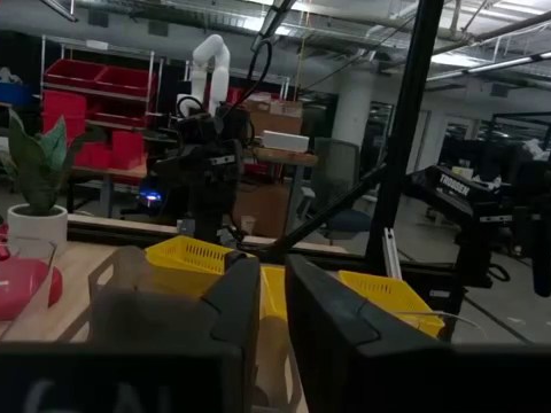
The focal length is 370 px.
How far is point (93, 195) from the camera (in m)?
3.58
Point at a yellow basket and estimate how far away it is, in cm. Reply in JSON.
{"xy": [390, 293], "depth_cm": 62.3}
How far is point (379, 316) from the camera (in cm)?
6.8
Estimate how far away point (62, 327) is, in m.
0.46
